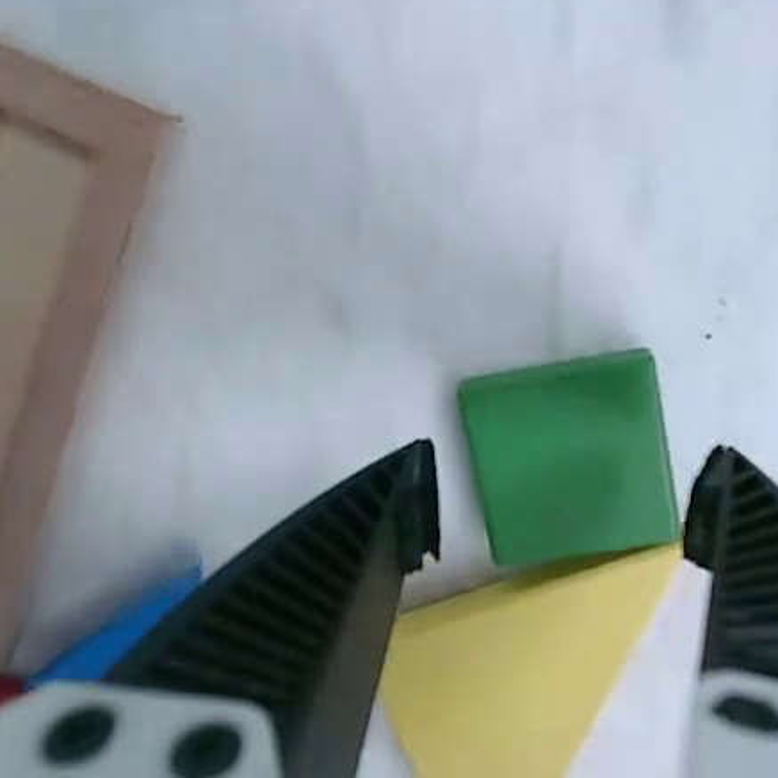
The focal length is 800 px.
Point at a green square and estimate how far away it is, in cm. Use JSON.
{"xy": [572, 454], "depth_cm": 15.1}
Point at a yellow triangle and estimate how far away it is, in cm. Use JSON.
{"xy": [511, 645], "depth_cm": 15.9}
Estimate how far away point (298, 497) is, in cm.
16.3
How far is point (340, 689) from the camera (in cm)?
9.2
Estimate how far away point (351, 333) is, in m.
0.155
